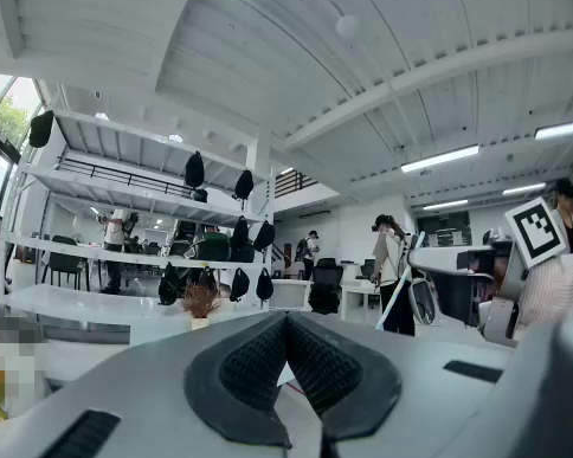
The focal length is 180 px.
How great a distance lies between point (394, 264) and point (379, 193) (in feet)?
11.232

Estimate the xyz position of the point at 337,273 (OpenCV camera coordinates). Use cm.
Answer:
(77.4, 67.6, 259.5)

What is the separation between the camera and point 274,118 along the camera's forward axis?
2219 mm

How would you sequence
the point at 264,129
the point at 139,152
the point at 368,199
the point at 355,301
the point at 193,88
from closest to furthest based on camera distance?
the point at 139,152
the point at 193,88
the point at 264,129
the point at 355,301
the point at 368,199

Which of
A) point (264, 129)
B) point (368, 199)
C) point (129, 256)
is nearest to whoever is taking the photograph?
point (129, 256)

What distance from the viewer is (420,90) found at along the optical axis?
4.798 ft

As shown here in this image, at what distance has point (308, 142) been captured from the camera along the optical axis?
270.1cm

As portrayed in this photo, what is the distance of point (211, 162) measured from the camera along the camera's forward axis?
1446 mm

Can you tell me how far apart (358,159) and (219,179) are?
2526 mm

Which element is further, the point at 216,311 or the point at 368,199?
the point at 368,199

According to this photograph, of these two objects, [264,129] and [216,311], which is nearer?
[216,311]

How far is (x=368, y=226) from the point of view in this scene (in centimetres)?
449.0

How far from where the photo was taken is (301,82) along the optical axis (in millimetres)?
1626

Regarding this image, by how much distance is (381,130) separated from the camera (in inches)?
89.04

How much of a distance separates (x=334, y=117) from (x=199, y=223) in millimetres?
2017

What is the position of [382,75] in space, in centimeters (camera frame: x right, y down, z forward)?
(94.4, -148.1, 128.5)

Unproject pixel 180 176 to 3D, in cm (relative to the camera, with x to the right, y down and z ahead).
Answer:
(-110.7, -54.7, 166.0)

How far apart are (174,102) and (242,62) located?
2.817ft

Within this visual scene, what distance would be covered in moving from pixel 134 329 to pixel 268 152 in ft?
7.772

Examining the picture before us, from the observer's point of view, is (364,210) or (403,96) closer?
(403,96)

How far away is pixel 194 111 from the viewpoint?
1.691 metres

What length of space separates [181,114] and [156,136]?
0.983m

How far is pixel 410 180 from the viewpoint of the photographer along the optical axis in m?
3.613
